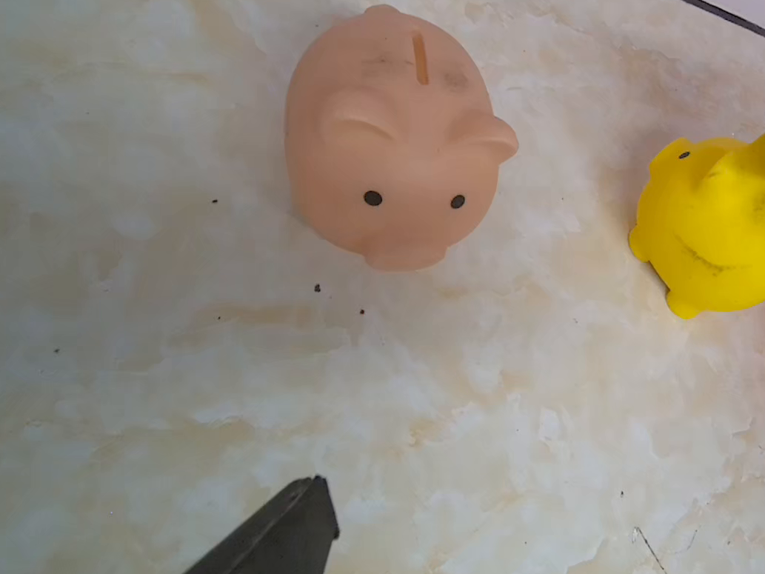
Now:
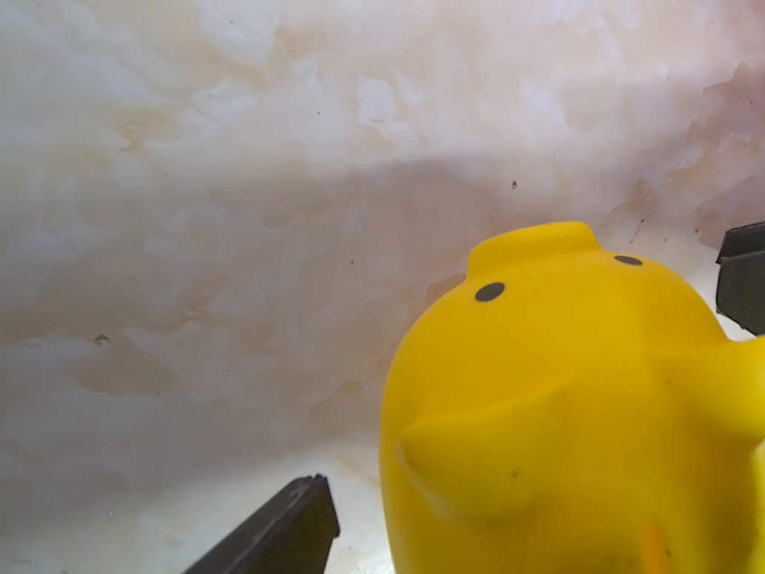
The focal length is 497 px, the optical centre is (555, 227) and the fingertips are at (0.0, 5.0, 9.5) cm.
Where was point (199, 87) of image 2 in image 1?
[456, 405]
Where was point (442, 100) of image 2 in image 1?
[585, 428]
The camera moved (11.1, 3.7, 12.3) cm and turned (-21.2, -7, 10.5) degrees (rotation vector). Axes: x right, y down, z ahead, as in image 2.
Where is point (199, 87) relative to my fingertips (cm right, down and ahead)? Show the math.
Same point in image 1: (456, 405)
Lens distortion: small
Without the rotation = (456, 405) rotated by (21.2, 7, -10.5) degrees = (538, 222)
Disparity in x = 538 − 199 = 339 px
Pixels from centre = 538 − 555 = -17 px
Depth = (focal length × move right − pixels from centre × move ahead) ÷ disparity = (497 × 11.1 − (-17) × 12.3) ÷ 339 = (5516.7 − (-209.1)) ÷ 339 = 5725.8 ÷ 339 = 16.9 cm
Right of the camera ≈ -12.1 cm
Down from the camera ≈ -4.5 cm
From the fingertips = (right, down, depth) − fingertips = (-12.1, -4.5, 16.9) − (0.0, 5.0, 9.5) = (-12.1, -9.5, 7.4) cm
Would the fingertips close on that exact spot? no
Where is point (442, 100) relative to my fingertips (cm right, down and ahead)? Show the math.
Same point in image 1: (585, 428)
Lens distortion: small
Without the rotation = (585, 428) rotated by (21.2, 7, -10.5) degrees = (661, 223)
Disparity in x = 661 − 442 = 219 px
Pixels from centre = 661 − 555 = 106 px
Depth = (focal length × move right − pixels from centre × move ahead) ÷ disparity = (497 × 11.1 − 106 × 12.3) ÷ 219 = (5516.7 − 1303.8) ÷ 219 = 4212.9 ÷ 219 = 19.2 cm
Right of the camera ≈ -4.4 cm
Down from the camera ≈ -4.6 cm
From the fingertips = (right, down, depth) − fingertips = (-4.4, -4.6, 19.2) − (0.0, 5.0, 9.5) = (-4.4, -9.6, 9.7) cm
Would the fingertips close on that exact spot? no
